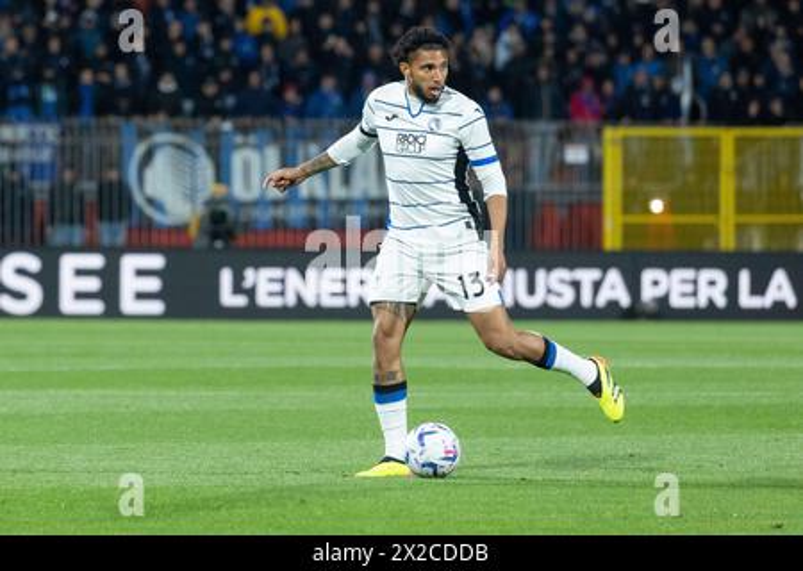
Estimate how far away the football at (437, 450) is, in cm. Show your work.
Endpoints: (433, 421), (433, 478)
Physical span ≈ 30.5 cm
Apparent span = 478 - 421 = 57 px
Focal length ≈ 2200 px
Distance from the camera = focal length · physical span / apparent span = 2200 · 30.5 / 57 = 1177.2 cm
